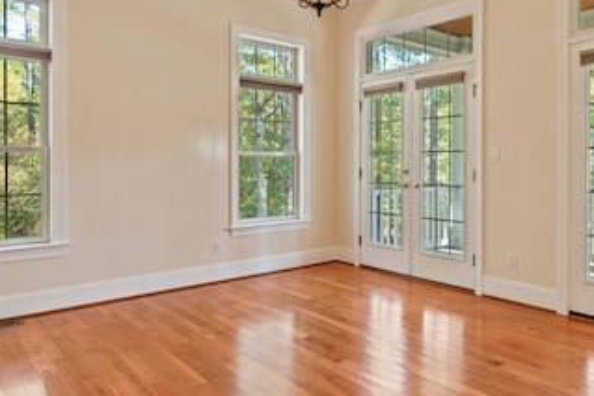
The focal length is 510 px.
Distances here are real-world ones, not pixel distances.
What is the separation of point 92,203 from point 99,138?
0.55 m

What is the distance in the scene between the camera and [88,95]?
4.63 m

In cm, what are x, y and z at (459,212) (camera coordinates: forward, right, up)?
(464, 157, -14)

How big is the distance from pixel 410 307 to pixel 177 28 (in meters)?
3.36

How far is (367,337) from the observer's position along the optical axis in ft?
11.4

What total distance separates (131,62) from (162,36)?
1.30 ft

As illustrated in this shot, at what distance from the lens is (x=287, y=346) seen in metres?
3.42

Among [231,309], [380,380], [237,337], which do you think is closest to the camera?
[380,380]

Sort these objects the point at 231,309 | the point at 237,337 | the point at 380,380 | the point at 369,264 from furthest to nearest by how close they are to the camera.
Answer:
the point at 369,264, the point at 231,309, the point at 237,337, the point at 380,380

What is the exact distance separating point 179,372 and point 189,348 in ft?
1.30

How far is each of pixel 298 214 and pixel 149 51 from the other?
229 cm

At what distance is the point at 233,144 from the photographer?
17.6ft

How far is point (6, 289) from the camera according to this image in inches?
175

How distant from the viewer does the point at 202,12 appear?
5.14 meters

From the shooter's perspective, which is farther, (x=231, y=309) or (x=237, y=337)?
(x=231, y=309)

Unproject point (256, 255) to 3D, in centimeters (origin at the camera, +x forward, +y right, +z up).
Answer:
(559, -37, -60)

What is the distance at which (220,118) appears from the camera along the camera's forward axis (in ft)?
17.3

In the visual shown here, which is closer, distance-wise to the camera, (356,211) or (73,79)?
(73,79)

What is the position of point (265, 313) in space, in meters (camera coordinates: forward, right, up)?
(4.20, -0.20, -0.91)

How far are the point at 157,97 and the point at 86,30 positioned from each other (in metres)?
0.76

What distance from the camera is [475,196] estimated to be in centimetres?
440

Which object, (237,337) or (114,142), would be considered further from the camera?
(114,142)

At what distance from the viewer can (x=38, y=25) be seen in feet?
14.8
